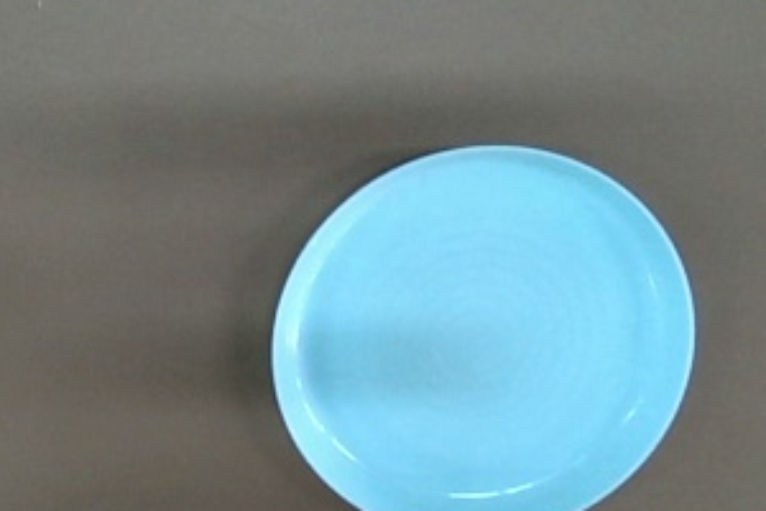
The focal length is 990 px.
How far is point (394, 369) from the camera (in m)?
0.449
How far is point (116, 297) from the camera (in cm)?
44.2
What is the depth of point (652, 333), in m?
0.435
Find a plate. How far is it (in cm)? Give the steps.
Location: (486, 315)
Endpoints: (274, 342), (693, 342)
Size in the image = 693 - 274 = 419 px
Real size ~ 18.3 cm
Depth = focal length * real size / size in the image = 990 * 18.3 / 419 = 43.2 cm
